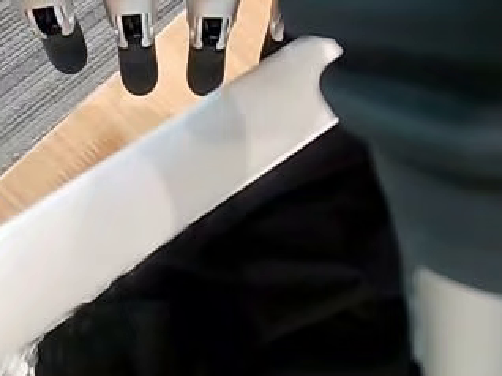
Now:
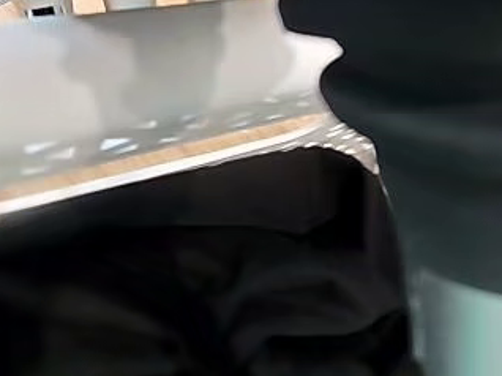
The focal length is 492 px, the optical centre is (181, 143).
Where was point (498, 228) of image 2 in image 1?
on the gripper
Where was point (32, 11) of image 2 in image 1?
on the gripper
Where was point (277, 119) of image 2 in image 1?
hidden
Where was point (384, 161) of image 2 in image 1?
on the gripper
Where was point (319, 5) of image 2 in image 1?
on the gripper
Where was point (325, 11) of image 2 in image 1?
on the gripper
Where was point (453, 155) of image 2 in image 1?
on the gripper
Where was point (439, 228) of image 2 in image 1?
on the gripper
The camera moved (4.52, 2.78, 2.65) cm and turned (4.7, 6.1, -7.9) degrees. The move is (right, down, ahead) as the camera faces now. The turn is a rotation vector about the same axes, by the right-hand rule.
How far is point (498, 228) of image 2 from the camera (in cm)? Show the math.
In image 1: it moves with the camera, so can't triangulate
Depth by eye: about 5.5 cm
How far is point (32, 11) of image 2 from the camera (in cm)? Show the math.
In image 1: it moves with the camera, so can't triangulate
Depth by eye: about 13.2 cm
